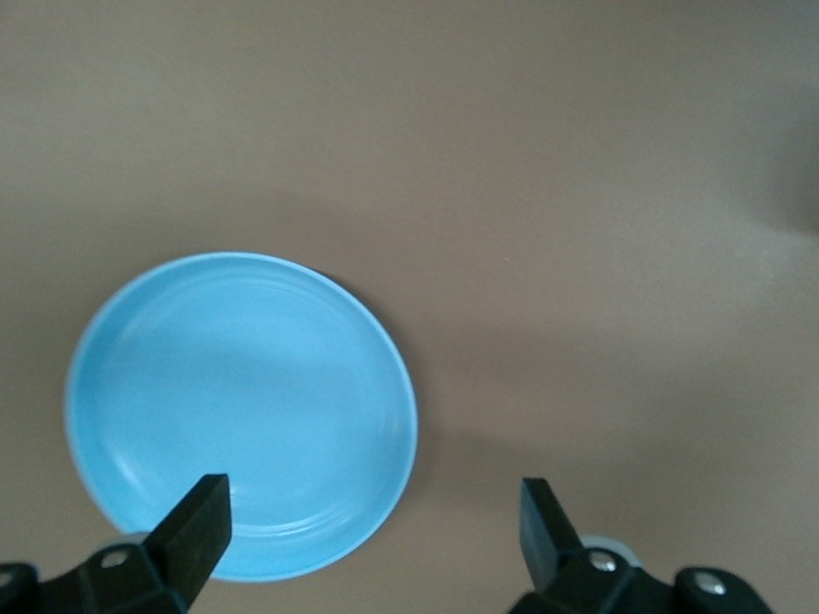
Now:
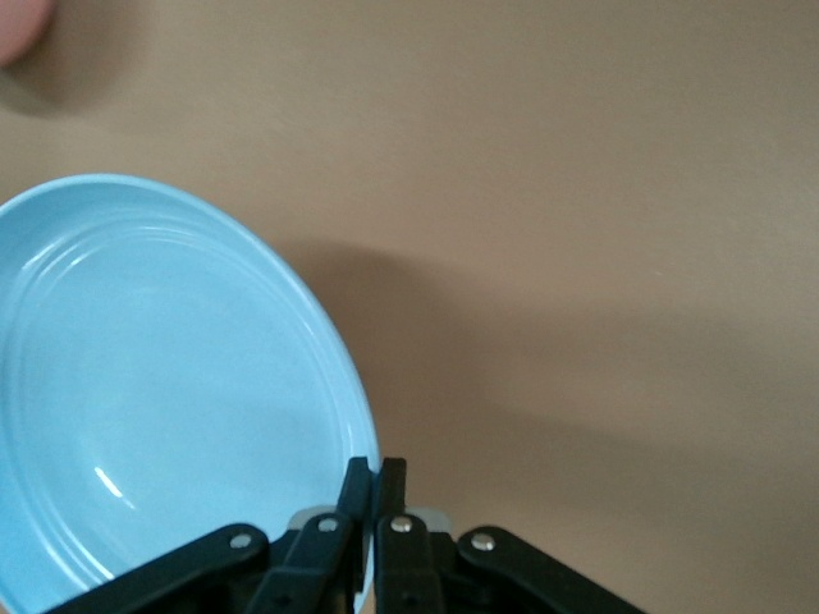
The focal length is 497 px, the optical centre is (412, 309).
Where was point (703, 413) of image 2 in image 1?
[541, 386]
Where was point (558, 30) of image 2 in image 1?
[416, 32]
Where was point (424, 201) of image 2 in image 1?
[291, 182]
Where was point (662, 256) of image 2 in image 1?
[506, 243]
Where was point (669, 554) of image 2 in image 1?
[514, 516]
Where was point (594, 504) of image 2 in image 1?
[448, 472]
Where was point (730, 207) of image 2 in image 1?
[561, 202]
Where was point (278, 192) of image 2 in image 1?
[145, 166]
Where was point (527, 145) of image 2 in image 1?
[388, 135]
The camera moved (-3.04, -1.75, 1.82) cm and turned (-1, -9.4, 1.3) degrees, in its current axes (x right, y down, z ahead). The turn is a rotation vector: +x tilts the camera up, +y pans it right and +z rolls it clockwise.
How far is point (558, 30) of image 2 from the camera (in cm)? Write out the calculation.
In image 1: (416, 32)
Lens distortion: small
With the camera's turn undone = (416, 32) rotated by (1, 9.4, -1.3) degrees = (492, 16)
Parallax in x = 492 - 558 = -66 px
Pixels from centre = 492 - 412 = 80 px
Depth = (focal length × move right - pixels from centre × move ahead) / parallax = (497 × (-3.04) - 80 × 1.82) / (-66) = (-1510.88 - 145.6) / (-66) = -1656.48 / (-66) = 25.1 cm
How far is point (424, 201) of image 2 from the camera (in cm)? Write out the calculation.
In image 1: (291, 182)
Lens distortion: small
With the camera's turn undone = (291, 182) rotated by (1, 9.4, -1.3) degrees = (372, 178)
Parallax in x = 372 - 424 = -52 px
Pixels from centre = 372 - 412 = -40 px
Depth = (focal length × move right - pixels from centre × move ahead) / parallax = (497 × (-3.04) - (-40) × 1.82) / (-52) = (-1510.88 - (-72.8)) / (-52) = -1438.08 / (-52) = 27.7 cm
